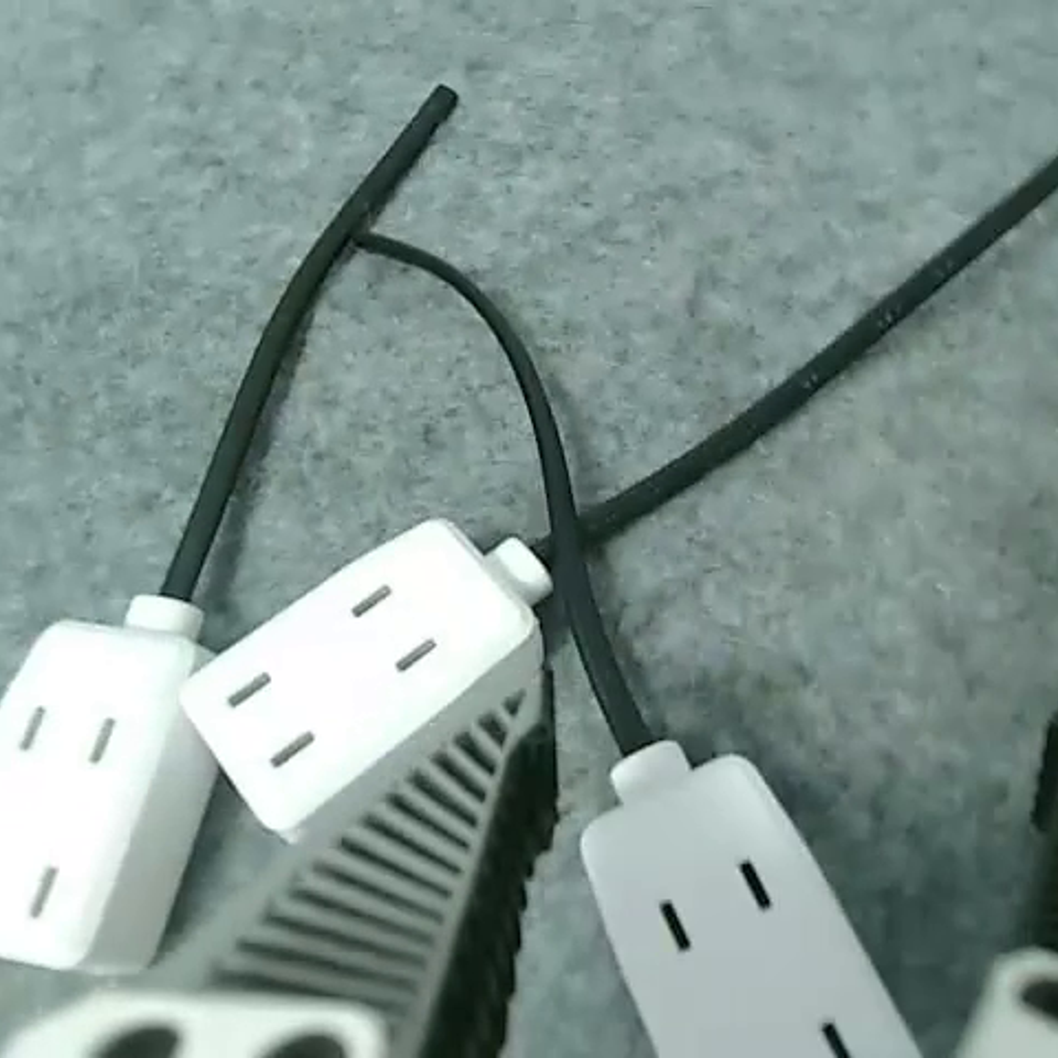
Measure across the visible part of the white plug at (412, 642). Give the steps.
True span ~ 5.6 cm
Endpoints: (221, 766), (536, 563)
Span in the image = sqrt((536 - 221)**2 + (766 - 563)**2) = 375 px
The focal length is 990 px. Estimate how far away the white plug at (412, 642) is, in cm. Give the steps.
Depth = focal length * true span / span in the image = 990 * 5.6 / 375 = 14.8 cm
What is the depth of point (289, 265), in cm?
20.9
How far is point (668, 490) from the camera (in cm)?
17.7
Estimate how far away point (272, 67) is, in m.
0.233
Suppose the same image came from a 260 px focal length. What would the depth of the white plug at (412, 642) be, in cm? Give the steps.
Depth = focal length * true span / span in the image = 260 * 5.6 / 375 = 3.9 cm
